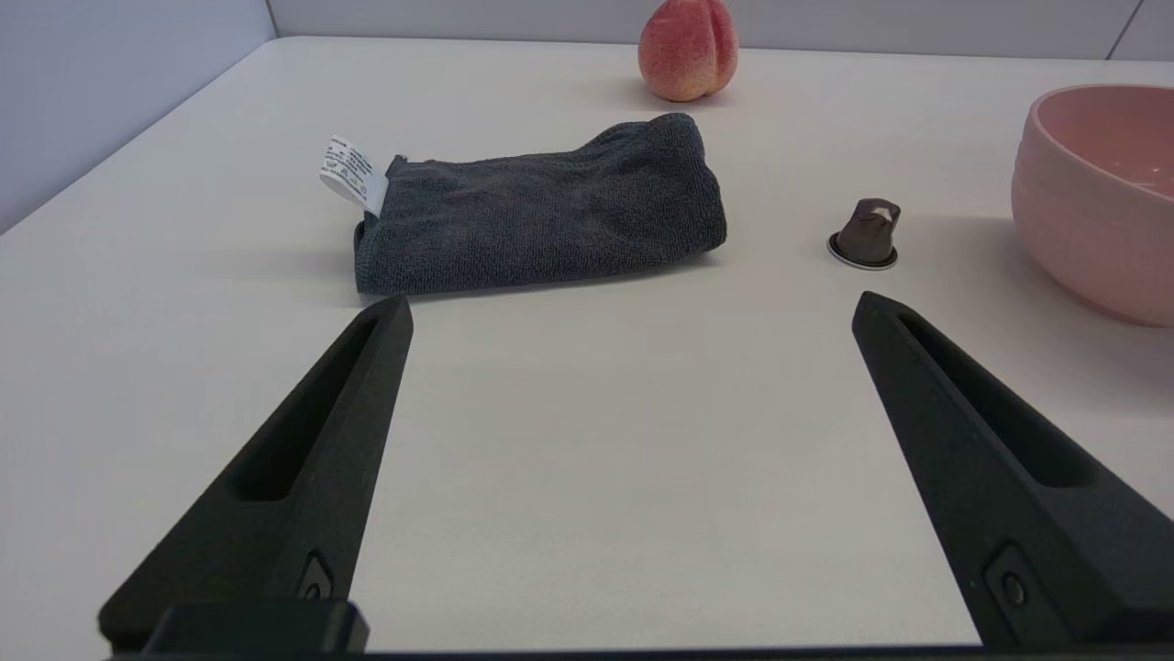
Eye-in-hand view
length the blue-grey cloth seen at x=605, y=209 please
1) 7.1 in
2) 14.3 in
1
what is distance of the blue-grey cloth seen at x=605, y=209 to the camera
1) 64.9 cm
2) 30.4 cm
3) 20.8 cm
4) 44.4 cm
2
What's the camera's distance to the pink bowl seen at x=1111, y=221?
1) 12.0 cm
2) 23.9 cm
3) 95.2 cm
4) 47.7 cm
2
